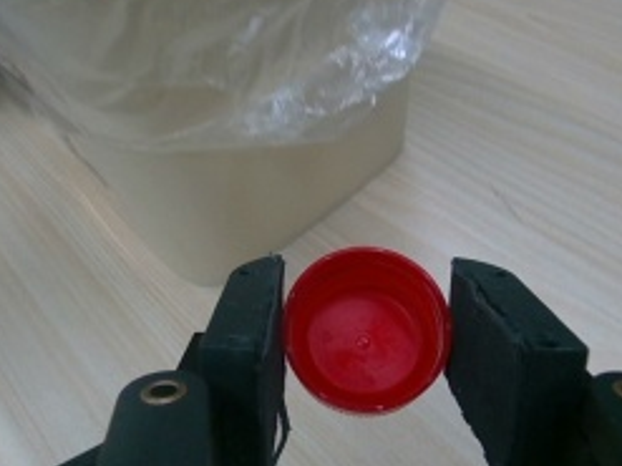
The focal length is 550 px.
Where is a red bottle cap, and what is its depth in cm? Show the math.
Position in the image: (366, 328)
Opposite edges: (367, 248), (367, 411)
Apparent span = 411 - 248 = 163 px
Real span ~ 2.8 cm
Depth = focal length * real span / apparent span = 550 * 2.8 / 163 = 9.4 cm
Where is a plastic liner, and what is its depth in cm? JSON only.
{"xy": [290, 66], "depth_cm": 17.7}
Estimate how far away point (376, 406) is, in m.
0.090
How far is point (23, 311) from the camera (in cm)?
25.0
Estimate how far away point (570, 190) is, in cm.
25.7
